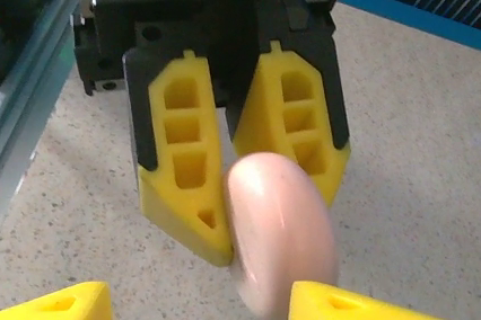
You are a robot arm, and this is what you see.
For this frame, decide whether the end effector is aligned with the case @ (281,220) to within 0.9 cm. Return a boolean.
false

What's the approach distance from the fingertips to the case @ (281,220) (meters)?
0.021

